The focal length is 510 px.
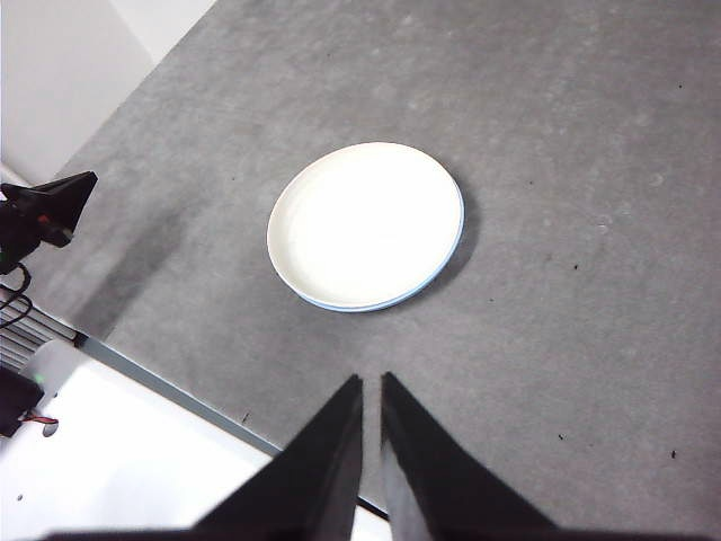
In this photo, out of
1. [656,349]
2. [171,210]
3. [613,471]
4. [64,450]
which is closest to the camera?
[613,471]

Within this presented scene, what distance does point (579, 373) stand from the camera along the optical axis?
40.1cm

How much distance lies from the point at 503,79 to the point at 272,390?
17.17 inches

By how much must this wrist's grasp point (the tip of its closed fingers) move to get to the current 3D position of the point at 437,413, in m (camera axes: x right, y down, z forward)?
(0.055, 0.089, 0.295)

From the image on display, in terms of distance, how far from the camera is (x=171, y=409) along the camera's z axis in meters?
0.500

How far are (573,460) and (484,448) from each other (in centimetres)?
6.4

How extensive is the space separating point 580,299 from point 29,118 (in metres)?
1.401

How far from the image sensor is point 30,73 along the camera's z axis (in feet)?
4.110

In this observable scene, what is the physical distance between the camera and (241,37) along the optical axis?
32.73 inches

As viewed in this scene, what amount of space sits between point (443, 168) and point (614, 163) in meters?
0.169

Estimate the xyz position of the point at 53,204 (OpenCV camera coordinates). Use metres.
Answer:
(-0.320, -0.065, 0.517)

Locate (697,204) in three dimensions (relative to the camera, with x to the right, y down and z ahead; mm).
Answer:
(286, -56, 445)

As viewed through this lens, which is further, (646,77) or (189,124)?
(189,124)

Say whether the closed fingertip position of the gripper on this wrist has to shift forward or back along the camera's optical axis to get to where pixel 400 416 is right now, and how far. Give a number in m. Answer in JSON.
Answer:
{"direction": "back", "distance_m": 0.025}

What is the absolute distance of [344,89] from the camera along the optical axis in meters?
0.682

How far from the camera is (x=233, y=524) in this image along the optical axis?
6.7cm

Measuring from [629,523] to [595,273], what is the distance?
19.4cm

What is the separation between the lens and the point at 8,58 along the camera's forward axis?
1.200 meters

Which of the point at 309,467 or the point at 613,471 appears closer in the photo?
the point at 309,467

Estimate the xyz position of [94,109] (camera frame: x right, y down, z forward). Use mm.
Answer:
(-763, -441, 1415)

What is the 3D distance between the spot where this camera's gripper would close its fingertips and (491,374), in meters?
0.320

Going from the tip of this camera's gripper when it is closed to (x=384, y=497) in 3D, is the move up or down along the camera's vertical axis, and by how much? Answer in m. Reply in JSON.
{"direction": "down", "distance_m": 0.149}

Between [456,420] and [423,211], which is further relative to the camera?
[423,211]

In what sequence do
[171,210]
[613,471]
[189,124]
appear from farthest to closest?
[189,124]
[171,210]
[613,471]

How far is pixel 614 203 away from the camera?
1.540 feet

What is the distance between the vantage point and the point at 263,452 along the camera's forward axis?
450 mm

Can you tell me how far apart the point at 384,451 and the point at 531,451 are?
0.310 m
